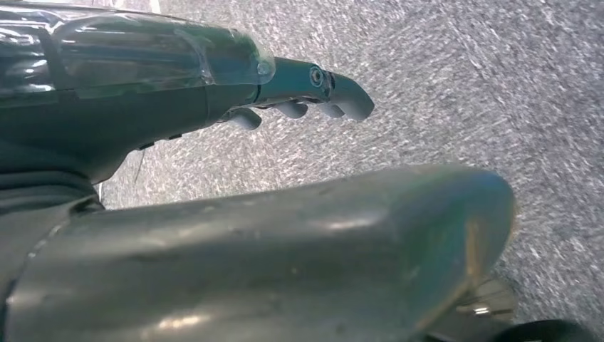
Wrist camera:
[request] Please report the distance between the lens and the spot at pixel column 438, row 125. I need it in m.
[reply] 0.23m
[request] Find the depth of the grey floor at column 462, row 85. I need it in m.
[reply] 0.22m
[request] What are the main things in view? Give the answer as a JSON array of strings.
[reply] ["dark robot hand with grey finger pads", "large dark rounded robot part", "speckled surface"]
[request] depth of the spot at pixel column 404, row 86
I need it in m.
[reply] 0.25m
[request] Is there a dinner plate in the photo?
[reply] No, there isn't.
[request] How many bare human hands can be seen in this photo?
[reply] None.
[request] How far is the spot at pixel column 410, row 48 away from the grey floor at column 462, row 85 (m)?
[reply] 0.05m
